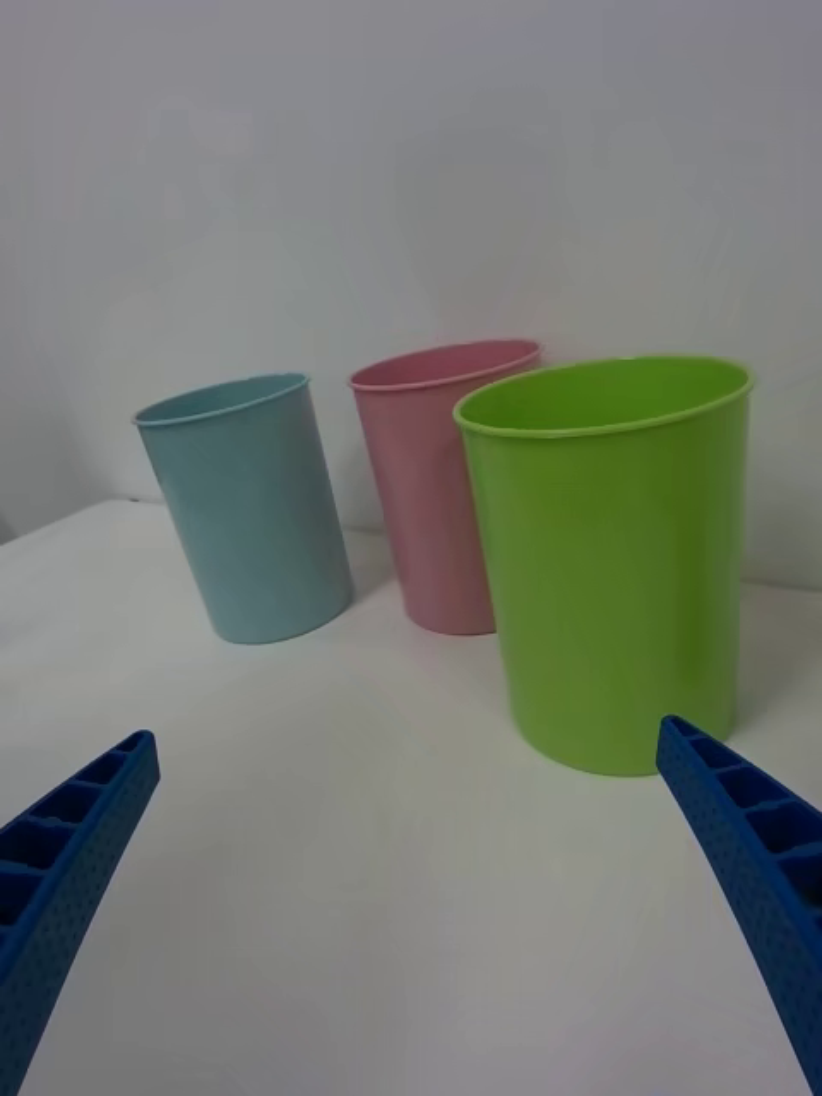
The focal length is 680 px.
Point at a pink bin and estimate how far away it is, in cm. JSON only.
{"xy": [415, 451], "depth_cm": 51.5}
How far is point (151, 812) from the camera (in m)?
0.45
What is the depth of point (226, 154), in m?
0.68
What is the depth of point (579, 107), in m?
0.49
